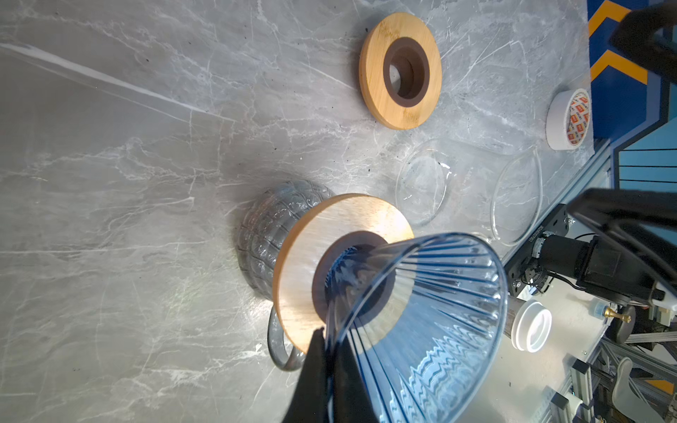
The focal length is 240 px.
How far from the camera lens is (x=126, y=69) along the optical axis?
0.548ft

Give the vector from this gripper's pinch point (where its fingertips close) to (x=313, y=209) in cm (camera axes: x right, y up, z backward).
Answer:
(-0.9, 4.9, -4.1)

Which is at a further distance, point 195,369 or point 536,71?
point 536,71

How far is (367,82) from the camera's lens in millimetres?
220

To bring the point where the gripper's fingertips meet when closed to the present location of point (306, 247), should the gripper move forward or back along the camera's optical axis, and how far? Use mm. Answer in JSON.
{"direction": "forward", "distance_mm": 34}

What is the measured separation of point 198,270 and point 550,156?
1.889 ft

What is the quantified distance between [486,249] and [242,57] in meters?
0.214

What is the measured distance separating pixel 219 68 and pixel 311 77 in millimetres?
79

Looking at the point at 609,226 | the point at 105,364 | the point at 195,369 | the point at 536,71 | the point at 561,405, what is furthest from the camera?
the point at 561,405

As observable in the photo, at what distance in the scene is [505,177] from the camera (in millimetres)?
380

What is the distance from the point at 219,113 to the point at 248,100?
2.6 centimetres

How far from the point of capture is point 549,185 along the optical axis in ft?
1.451

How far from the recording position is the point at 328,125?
23.8 centimetres

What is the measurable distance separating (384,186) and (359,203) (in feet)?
0.491

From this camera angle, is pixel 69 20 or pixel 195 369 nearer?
pixel 69 20

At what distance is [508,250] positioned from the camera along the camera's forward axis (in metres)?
0.421

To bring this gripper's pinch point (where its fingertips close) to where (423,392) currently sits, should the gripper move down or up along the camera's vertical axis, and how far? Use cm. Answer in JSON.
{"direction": "down", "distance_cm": 3.7}

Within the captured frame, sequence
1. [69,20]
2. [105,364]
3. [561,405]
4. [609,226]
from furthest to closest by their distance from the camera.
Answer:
1. [561,405]
2. [105,364]
3. [69,20]
4. [609,226]

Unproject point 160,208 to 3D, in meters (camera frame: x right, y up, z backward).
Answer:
(-0.134, -0.001, -0.189)

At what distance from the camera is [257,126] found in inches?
8.25

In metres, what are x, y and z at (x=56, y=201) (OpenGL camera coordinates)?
(-0.187, 0.003, -0.162)

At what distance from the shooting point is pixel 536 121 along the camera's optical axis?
39.4 centimetres

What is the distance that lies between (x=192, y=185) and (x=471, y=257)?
0.661ft

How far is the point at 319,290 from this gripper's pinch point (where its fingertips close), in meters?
0.040

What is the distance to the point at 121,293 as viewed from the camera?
0.186m

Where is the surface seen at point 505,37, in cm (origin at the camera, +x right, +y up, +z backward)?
(24.5, 22.0, -33.0)

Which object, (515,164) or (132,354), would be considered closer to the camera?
(132,354)
